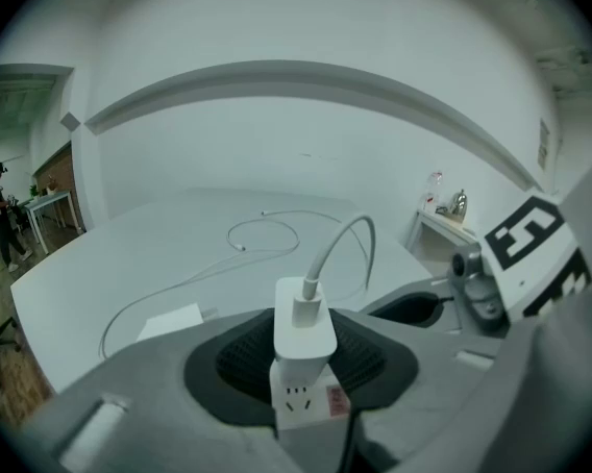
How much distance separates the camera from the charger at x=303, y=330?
Somewhere near 8.6 cm.
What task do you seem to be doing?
Plugging in or unplugging a charger
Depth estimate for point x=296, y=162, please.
About 93.0 cm.
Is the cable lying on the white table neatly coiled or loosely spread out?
It is loosely spread out in a wide loop.
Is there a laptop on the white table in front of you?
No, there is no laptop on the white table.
